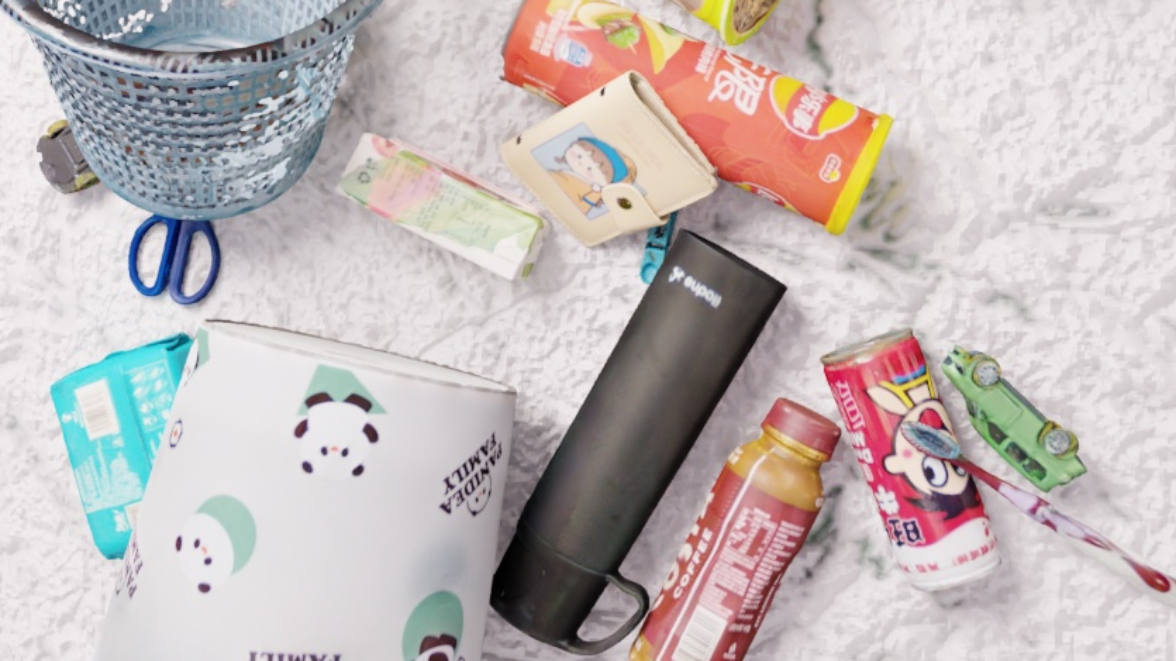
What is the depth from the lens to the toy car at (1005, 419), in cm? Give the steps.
Opposite edges: (944, 357), (1073, 479)
True size across the view ≈ 9.6 cm
Apparent size = √((1073 − 944)² + (479 − 357)²) = 178 px
Focal length ≈ 1290 px
Depth = focal length × true size ÷ apparent size = 1290 × 9.6 ÷ 178 = 69.6 cm
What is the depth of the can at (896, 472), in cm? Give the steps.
Opposite edges: (866, 339), (960, 586)
True size across the view ≈ 14.4 cm
Apparent size = √((960 − 866)² + (586 − 339)²) = 264 px
Depth = focal length × true size ÷ apparent size = 1290 × 14.4 ÷ 264 = 70.4 cm
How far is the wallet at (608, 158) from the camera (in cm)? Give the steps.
Opposite edges: (540, 204), (678, 122)
True size across the view ≈ 9.1 cm
Apparent size = √((678 − 540)² + (204 − 122)²) = 161 px
Depth = focal length × true size ÷ apparent size = 1290 × 9.1 ÷ 161 = 72.9 cm
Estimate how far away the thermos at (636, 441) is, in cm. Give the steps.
Opposite edges: (720, 245), (545, 643)
True size across the view ≈ 24.8 cm
Apparent size = √((720 − 545)² + (643 − 245)²) = 435 px
Depth = focal length × true size ÷ apparent size = 1290 × 24.8 ÷ 435 = 73.5 cm
